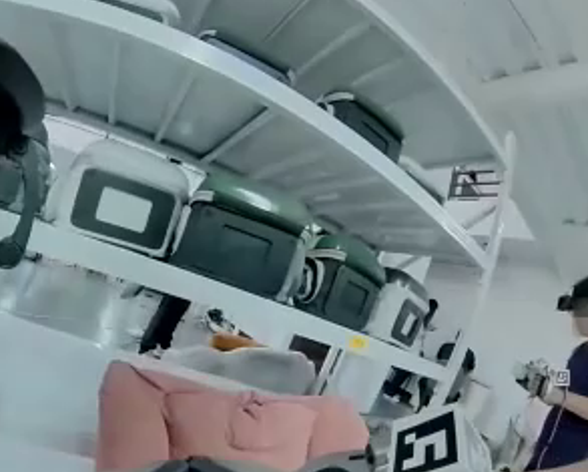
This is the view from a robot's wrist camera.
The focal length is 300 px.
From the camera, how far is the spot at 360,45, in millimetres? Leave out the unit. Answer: 938
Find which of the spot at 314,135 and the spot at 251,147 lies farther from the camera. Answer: spot at 251,147
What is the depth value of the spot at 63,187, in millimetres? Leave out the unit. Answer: 537
